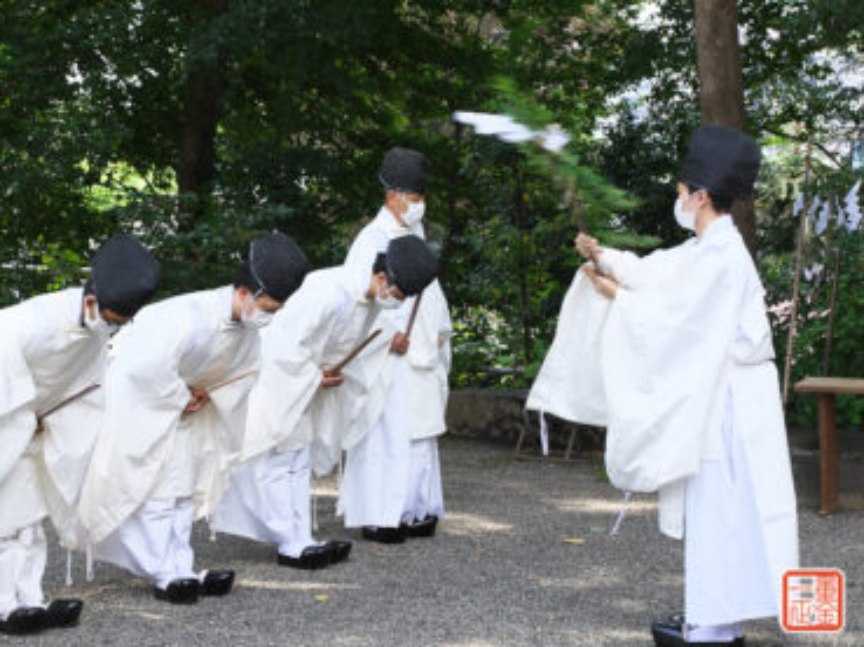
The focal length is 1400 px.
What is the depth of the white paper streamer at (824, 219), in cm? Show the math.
Opposite edges: (830, 201), (818, 235)
Real span ≈ 28.4 cm
Apparent span = √((830 - 818)² + (235 - 201)²) = 36 px
Distance = focal length × real span / apparent span = 1400 × 28.4 / 36 = 1104.4 cm
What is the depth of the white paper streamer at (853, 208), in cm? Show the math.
Opposite edges: (855, 182), (856, 229)
Real span ≈ 35.2 cm
Apparent span = √((856 - 855)² + (229 - 182)²) = 47 px
Distance = focal length × real span / apparent span = 1400 × 35.2 / 47 = 1048.5 cm
